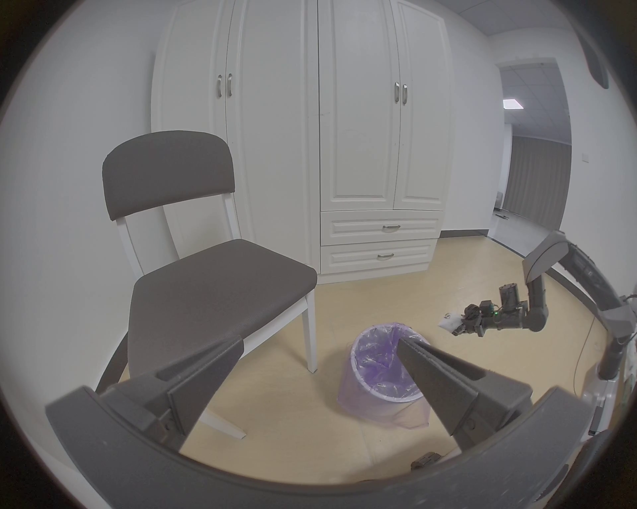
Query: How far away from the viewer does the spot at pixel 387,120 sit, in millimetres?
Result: 650 millimetres
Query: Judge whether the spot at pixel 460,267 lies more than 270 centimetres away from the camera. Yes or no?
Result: no
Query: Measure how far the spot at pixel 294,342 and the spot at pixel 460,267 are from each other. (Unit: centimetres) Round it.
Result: 136 centimetres
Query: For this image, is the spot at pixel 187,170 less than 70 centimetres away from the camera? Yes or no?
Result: yes
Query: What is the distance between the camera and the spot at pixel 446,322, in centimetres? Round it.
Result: 49 centimetres
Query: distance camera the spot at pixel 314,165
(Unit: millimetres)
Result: 714 millimetres
